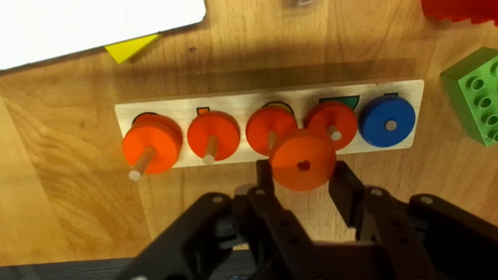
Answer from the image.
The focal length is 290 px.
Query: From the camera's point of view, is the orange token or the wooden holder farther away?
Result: wooden holder
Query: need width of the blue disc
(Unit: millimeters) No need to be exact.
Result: 37
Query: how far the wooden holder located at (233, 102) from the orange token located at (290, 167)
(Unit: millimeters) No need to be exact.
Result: 63
